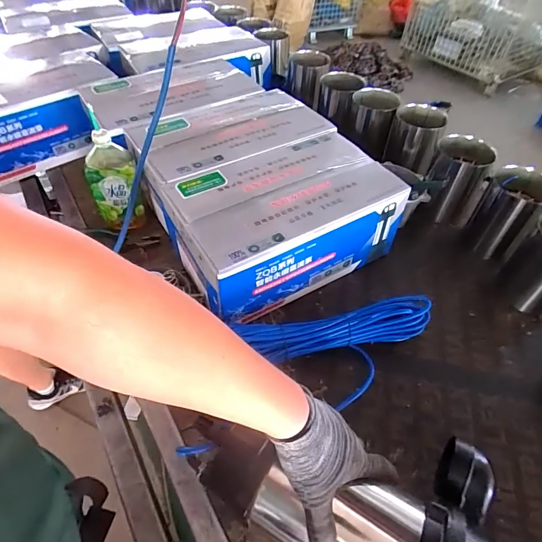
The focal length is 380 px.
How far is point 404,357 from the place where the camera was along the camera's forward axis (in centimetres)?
65.8

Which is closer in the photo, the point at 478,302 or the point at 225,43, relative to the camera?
the point at 478,302

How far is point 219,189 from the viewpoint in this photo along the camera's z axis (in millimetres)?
674

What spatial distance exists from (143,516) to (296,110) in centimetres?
81.0

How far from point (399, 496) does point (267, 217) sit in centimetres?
42.3

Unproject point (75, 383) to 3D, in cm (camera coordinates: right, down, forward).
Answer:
(-70.5, 40.6, 136.8)

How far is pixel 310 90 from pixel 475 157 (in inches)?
19.97

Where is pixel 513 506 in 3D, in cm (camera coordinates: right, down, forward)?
(33.4, 32.4, 52.1)

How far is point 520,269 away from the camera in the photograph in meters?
0.71

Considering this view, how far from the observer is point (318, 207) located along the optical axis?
0.65m

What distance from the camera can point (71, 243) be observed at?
252 mm

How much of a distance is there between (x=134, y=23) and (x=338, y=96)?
78.5 cm

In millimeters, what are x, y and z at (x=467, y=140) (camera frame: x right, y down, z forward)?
(431, -287, 832)

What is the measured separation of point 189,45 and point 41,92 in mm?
468

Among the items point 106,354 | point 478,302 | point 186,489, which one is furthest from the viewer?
point 478,302

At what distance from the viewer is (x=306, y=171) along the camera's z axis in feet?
2.34

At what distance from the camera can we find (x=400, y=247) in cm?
83.0

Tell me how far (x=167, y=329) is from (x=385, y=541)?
1.067 ft

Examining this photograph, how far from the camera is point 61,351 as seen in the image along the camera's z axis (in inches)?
10.24

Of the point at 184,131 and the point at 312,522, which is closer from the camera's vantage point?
the point at 312,522

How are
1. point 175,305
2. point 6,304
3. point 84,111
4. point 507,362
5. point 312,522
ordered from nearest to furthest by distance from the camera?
1. point 6,304
2. point 175,305
3. point 312,522
4. point 507,362
5. point 84,111

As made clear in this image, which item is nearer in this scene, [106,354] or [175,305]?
[106,354]

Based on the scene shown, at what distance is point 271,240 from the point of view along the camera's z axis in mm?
590
